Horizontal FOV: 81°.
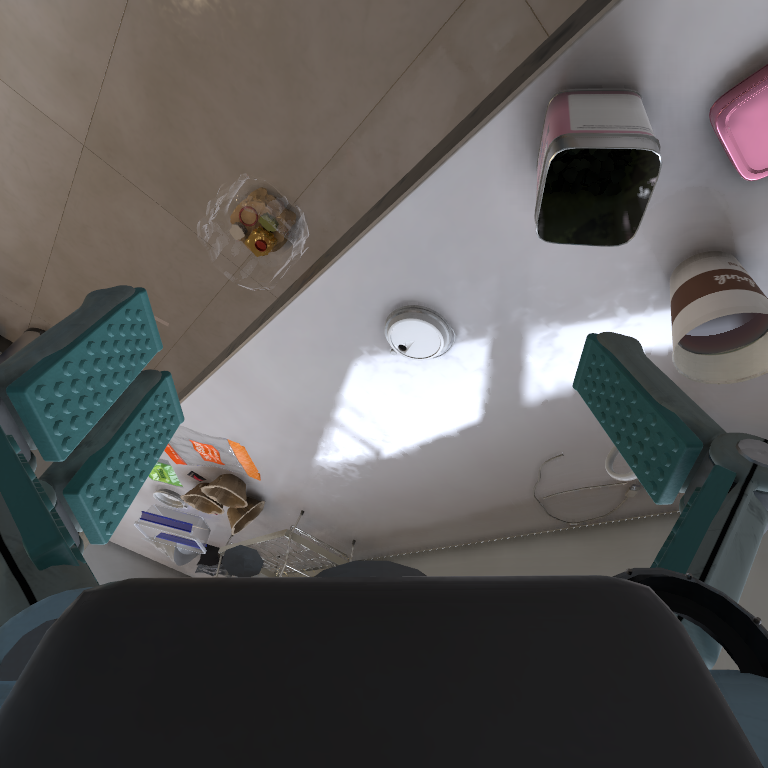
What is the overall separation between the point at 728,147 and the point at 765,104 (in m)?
0.03

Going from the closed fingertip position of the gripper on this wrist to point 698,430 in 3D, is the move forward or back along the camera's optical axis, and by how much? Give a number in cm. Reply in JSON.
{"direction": "back", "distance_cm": 3.8}

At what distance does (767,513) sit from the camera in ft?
0.27

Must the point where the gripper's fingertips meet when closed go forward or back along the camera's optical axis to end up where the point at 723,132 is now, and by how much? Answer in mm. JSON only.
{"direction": "forward", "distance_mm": 224}

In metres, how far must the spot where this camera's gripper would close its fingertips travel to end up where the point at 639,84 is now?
0.39

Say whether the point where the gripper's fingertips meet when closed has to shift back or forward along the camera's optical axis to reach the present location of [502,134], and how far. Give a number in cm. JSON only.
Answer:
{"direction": "forward", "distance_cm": 27.8}

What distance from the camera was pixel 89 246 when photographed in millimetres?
1819

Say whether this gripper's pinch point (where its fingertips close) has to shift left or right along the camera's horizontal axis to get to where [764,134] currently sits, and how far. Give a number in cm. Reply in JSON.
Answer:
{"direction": "right", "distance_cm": 30.0}

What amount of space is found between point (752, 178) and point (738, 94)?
0.235 feet

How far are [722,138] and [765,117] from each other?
0.090 feet

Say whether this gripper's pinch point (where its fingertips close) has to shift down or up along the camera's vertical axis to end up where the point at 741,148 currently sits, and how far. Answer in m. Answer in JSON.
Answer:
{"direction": "up", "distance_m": 0.182}

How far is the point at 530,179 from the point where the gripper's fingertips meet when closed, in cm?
38.4

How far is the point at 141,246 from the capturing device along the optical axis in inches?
69.02

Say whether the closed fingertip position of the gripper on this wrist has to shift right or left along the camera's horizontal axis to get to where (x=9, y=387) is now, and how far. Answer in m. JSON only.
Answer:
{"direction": "left", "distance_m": 0.064}

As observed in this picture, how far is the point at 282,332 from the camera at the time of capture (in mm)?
683

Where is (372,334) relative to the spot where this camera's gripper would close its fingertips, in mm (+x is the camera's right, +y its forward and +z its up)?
(-14, 509, 63)

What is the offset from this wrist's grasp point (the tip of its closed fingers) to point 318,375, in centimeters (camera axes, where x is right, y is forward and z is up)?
(-10.5, 61.0, 0.7)

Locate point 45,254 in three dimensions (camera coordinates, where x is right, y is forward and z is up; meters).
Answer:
(-1.440, 1.916, 0.551)

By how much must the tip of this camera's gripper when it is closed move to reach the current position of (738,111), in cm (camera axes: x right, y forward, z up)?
(27.4, 21.3, 20.1)

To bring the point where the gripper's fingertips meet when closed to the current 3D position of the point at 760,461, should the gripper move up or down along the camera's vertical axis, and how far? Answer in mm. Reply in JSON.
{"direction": "down", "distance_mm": 22}
